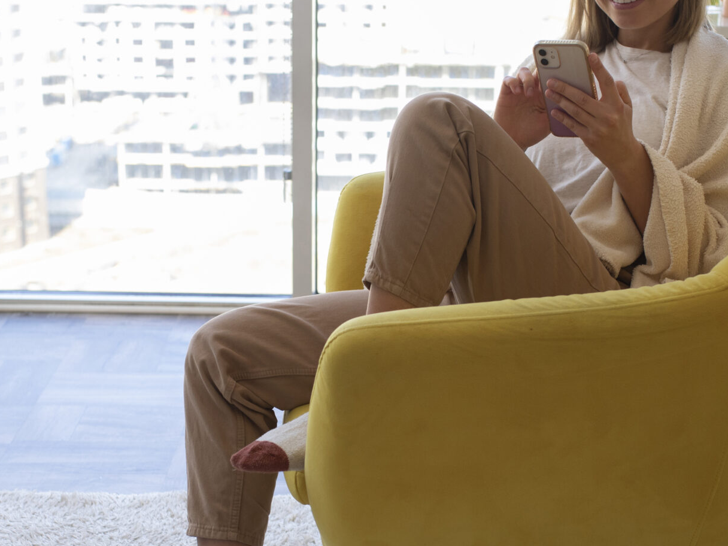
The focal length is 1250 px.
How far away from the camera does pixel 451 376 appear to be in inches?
48.3

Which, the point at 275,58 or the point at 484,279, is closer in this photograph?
the point at 484,279

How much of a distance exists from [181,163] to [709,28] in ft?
5.33

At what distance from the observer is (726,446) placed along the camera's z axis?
127 cm

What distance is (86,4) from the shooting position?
9.74 feet

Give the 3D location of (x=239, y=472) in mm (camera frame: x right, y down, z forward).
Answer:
(-148, 236, 1466)

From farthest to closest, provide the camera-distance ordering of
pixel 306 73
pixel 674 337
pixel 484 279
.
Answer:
pixel 306 73, pixel 484 279, pixel 674 337

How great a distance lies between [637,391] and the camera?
4.05 feet

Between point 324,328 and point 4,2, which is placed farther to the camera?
point 4,2

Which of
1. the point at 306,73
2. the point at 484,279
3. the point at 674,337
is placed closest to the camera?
the point at 674,337

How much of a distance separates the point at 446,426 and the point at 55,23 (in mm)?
2051

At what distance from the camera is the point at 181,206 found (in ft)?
10.1

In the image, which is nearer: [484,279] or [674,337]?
[674,337]

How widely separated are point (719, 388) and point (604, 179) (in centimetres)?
44

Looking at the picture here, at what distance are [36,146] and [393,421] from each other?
79.8 inches

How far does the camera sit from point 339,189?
313cm

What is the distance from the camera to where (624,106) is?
149cm

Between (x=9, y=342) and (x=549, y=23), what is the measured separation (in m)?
1.45

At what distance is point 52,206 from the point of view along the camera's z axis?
309 centimetres

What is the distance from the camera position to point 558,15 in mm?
2951

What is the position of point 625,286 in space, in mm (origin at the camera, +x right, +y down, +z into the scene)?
(327, 17, 1564)

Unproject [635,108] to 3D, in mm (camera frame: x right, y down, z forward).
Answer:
(353, -213, 1643)

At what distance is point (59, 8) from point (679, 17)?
1.74 metres
